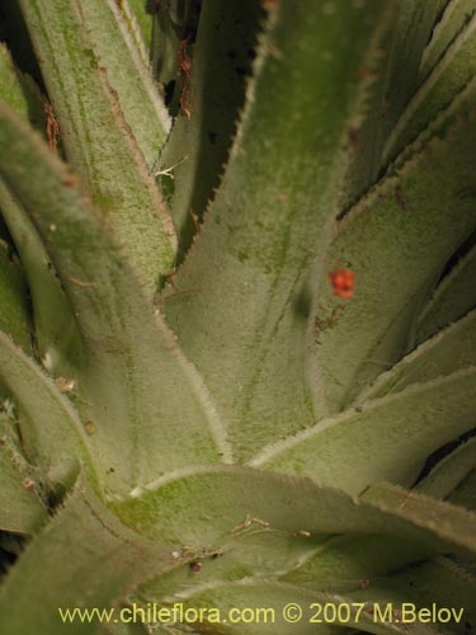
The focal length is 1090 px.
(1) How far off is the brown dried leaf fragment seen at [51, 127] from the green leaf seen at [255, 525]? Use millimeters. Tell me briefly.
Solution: I get 89 millimetres.
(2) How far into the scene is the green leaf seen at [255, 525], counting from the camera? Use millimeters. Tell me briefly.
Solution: The camera is 214 millimetres from the green leaf seen at [255, 525].
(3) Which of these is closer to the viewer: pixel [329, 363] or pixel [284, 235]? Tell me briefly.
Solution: Pixel [284, 235] is nearer the lens.
